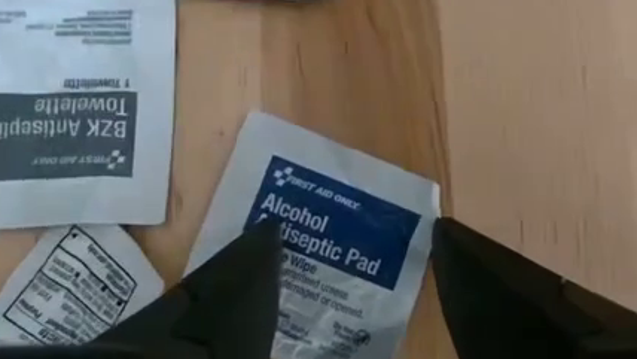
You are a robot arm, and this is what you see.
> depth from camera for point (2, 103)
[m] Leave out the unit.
0.109
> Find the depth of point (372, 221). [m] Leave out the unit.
0.113
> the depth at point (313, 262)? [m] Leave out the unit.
0.111
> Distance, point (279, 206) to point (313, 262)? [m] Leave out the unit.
0.015
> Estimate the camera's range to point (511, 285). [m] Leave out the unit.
0.073
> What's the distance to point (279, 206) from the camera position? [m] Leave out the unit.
0.112
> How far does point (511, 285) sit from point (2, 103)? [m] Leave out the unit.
0.113
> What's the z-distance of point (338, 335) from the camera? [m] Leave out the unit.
0.111
